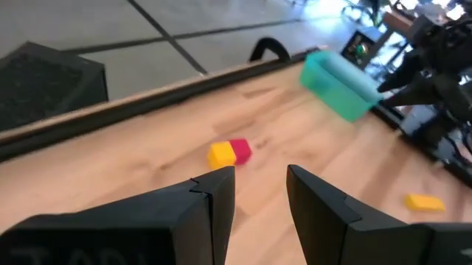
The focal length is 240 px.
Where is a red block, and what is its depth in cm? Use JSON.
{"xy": [240, 144], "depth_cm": 36.5}
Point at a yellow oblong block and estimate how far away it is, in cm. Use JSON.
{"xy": [222, 155], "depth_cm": 34.3}
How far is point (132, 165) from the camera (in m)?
0.321
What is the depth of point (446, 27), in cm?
35.0
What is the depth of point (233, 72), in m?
0.515
